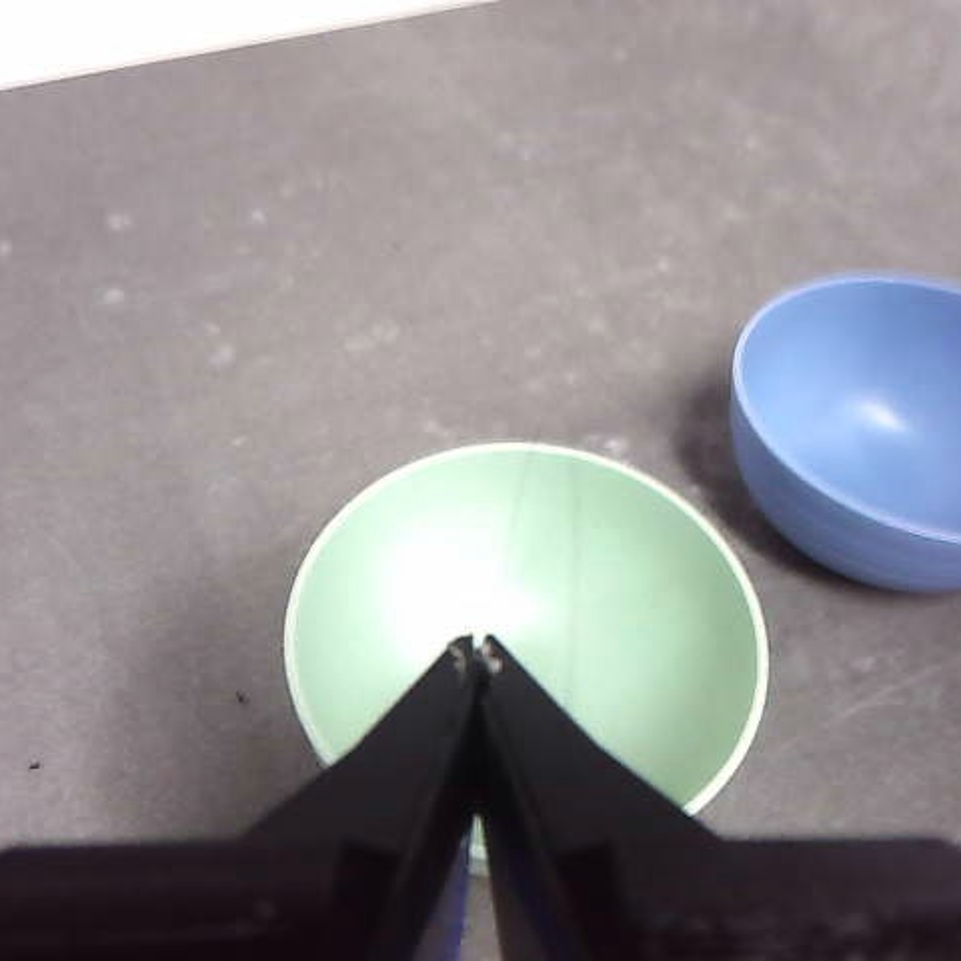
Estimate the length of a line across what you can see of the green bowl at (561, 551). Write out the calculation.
Real size ≈ 15.0 cm
Edge pixels: (295, 584), (765, 648)
Size in the image = √((765 − 295)² + (648 − 584)²) = 474 px
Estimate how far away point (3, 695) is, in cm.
34.5
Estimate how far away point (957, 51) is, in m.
0.729
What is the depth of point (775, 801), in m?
0.326
